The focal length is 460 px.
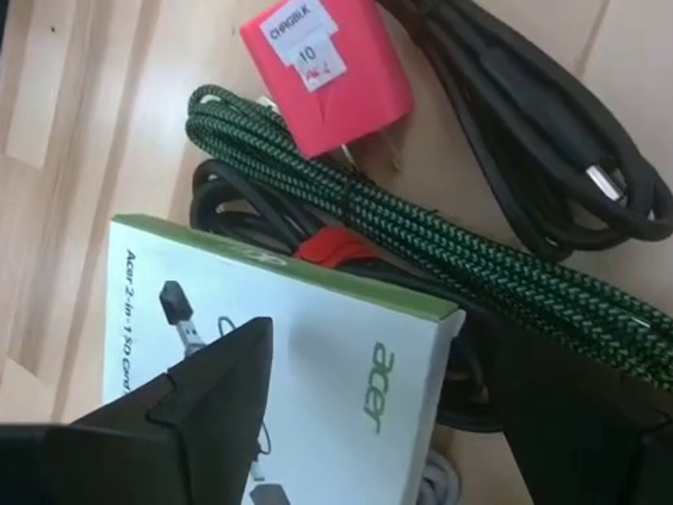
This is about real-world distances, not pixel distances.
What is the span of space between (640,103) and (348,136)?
0.258ft

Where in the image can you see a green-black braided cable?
(446, 267)

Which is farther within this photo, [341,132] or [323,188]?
[323,188]

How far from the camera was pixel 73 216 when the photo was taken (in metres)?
0.22

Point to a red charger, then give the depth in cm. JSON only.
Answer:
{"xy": [325, 70], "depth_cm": 11.7}

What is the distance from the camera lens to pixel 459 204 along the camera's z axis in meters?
0.14

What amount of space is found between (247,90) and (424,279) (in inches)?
3.97

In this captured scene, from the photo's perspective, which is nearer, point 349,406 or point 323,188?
point 349,406

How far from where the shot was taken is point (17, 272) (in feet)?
0.77

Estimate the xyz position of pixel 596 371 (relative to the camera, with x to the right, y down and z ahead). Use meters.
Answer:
(0.044, 0.020, 0.076)

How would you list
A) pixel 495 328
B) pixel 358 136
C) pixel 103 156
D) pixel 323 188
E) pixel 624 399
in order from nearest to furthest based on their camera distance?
pixel 624 399 → pixel 495 328 → pixel 358 136 → pixel 323 188 → pixel 103 156

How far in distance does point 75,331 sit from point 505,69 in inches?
8.39

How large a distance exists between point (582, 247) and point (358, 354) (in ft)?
0.19

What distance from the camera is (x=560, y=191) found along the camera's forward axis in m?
0.11

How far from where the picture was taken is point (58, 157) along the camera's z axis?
0.728 feet

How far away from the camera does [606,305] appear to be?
0.11 m

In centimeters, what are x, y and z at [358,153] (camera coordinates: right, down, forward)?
(0.7, -3.2, 15.0)

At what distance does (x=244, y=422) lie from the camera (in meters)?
0.08

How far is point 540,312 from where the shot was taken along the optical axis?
117 mm
